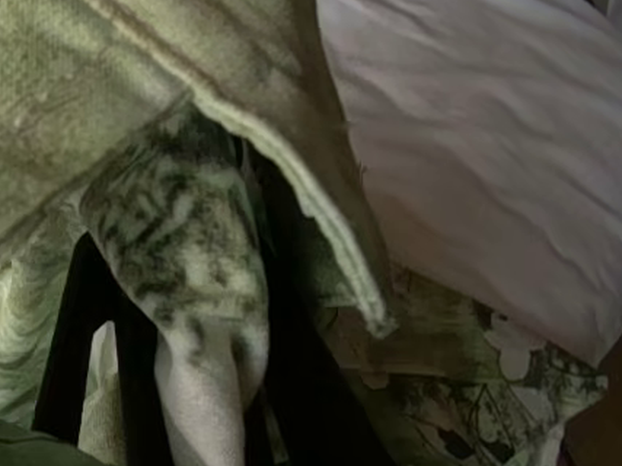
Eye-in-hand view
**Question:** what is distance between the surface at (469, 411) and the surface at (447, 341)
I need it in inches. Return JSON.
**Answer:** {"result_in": 1.7}

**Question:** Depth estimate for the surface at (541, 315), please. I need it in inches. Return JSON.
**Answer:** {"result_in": 25.9}

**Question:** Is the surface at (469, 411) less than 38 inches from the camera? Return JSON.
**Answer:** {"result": true}

